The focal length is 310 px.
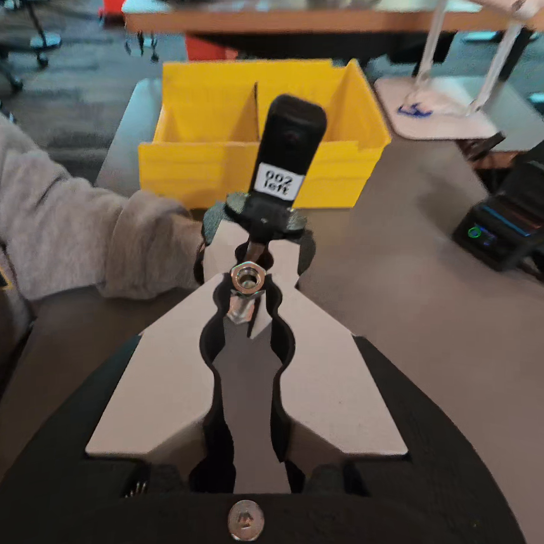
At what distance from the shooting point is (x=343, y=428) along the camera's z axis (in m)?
0.067

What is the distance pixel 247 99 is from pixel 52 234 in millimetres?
355

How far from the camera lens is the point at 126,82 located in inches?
86.72

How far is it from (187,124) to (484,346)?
1.715 ft

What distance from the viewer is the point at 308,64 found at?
0.494 metres

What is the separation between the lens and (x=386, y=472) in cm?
5.9

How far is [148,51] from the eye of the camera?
8.260ft

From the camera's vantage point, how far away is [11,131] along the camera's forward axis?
33.1 centimetres

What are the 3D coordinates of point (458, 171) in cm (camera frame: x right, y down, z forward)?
(28.2, -14.9, 52.3)

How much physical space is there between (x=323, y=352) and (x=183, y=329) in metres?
0.043

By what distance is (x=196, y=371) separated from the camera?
0.262ft

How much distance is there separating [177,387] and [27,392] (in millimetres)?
304

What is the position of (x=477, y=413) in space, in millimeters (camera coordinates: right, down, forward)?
(187, 131, 289)

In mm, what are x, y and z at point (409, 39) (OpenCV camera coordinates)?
(274, -465, 715)

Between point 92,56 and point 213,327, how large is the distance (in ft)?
10.357

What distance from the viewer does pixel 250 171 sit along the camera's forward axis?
389 millimetres

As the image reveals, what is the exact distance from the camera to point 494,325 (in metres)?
0.350

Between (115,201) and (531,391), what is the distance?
46.2 centimetres
